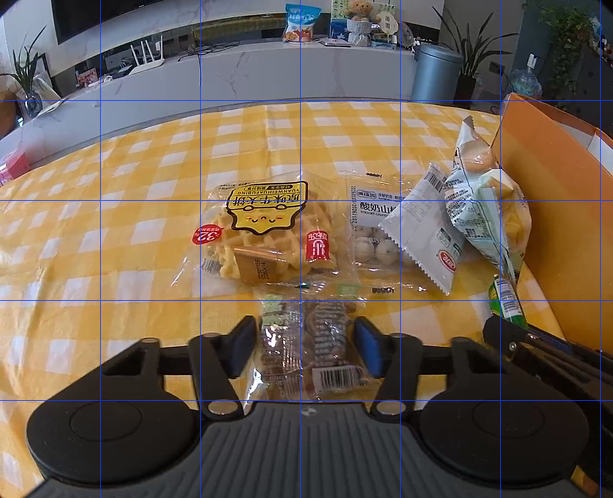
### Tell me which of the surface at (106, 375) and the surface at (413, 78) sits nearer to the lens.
the surface at (106, 375)

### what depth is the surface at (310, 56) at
1166 mm

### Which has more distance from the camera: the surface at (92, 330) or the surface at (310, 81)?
the surface at (310, 81)

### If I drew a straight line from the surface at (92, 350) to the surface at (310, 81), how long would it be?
1475 mm

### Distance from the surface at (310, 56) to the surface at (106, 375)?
1491 mm

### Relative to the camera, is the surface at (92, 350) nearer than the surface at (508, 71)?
yes

